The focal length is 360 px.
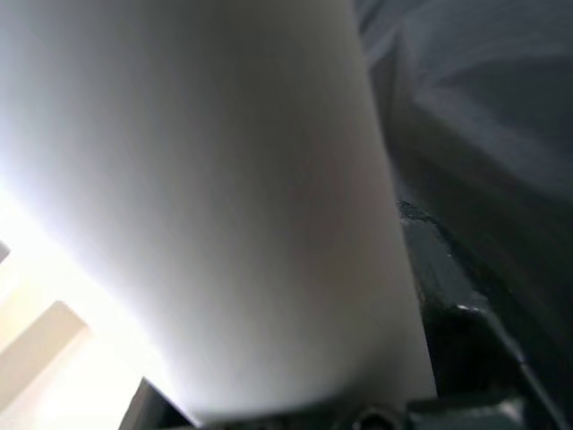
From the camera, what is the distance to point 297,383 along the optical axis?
6.8 centimetres

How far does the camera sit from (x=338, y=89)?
5.8 cm

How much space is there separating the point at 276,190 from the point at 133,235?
0.023 metres

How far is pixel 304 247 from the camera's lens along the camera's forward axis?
0.060 m

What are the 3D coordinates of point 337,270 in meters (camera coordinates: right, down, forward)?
(0.009, 0.011, 0.063)

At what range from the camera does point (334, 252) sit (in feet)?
0.205

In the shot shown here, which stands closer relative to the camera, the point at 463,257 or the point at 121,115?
the point at 121,115

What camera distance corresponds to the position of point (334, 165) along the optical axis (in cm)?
5.9

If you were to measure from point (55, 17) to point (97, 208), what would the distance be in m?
0.025

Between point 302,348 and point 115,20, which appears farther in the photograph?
point 302,348

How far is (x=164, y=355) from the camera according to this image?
6.9cm

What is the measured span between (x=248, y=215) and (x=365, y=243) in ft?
0.074

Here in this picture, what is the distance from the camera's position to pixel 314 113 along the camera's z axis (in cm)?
5.6

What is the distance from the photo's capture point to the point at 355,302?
0.067 meters

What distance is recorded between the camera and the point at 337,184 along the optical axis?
2.37 inches

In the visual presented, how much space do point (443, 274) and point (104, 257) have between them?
61mm

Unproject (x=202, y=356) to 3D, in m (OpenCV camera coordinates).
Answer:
(-0.015, 0.026, 0.065)

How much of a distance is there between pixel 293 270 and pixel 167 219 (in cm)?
2.2

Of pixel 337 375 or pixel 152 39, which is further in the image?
pixel 337 375

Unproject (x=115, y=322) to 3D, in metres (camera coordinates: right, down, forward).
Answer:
(-0.032, 0.021, 0.068)
